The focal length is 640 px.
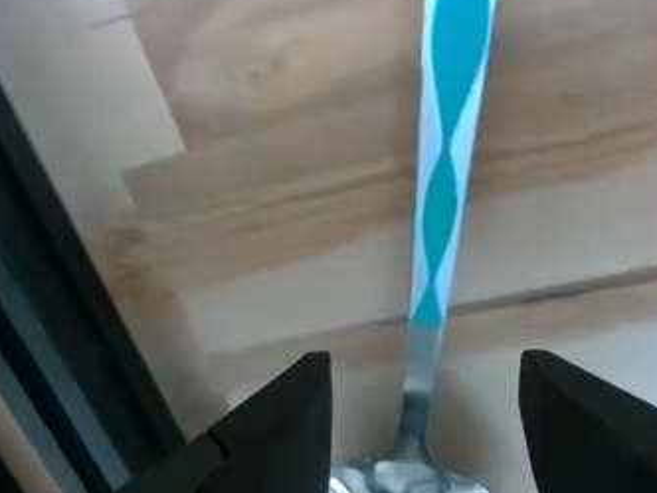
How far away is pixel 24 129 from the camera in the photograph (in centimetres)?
12.6

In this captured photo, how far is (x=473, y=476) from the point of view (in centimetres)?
14.0

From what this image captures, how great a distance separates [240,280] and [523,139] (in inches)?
2.41

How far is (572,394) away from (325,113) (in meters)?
0.062

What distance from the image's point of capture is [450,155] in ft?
0.352

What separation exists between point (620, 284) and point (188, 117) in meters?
0.085

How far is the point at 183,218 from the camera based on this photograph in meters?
0.128

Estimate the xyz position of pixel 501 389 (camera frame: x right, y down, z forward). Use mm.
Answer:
(36, 29, 129)

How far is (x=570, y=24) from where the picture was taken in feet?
0.325

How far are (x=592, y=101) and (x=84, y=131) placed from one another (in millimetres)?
92

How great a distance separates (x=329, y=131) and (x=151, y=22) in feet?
0.117

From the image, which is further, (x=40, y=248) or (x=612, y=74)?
(x=40, y=248)

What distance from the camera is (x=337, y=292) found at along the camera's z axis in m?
0.128

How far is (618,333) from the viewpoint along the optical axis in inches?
4.68

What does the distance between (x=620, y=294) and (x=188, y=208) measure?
3.28 inches

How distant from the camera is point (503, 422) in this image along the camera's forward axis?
132 millimetres

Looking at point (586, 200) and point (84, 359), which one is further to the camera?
point (84, 359)

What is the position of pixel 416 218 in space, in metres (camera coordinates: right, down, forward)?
(0.016, -0.005, 0.115)

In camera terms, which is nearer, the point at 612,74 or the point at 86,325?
the point at 612,74

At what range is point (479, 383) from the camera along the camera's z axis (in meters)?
0.130

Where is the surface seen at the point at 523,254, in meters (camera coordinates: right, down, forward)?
(0.036, 0.002, 0.116)
